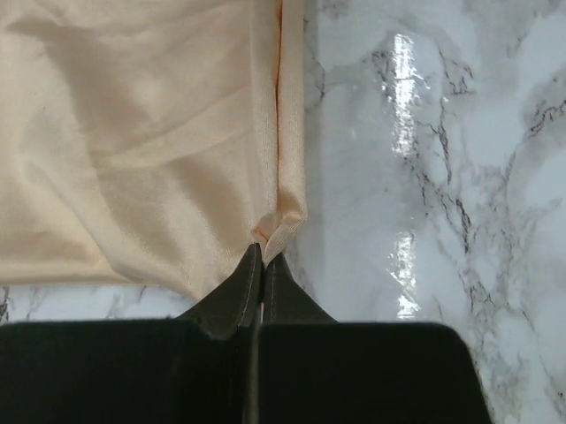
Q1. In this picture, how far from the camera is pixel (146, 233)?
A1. 19.7 centimeters

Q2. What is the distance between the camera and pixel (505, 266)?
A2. 19.2 centimeters

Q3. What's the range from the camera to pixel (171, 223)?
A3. 19.8 centimeters

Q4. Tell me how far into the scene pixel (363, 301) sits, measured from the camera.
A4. 19.7 centimeters

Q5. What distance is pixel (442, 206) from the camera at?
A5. 19.5 centimeters

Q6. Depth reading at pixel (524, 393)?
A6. 19.0 centimeters

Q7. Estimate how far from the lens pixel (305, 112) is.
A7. 20.1 centimeters

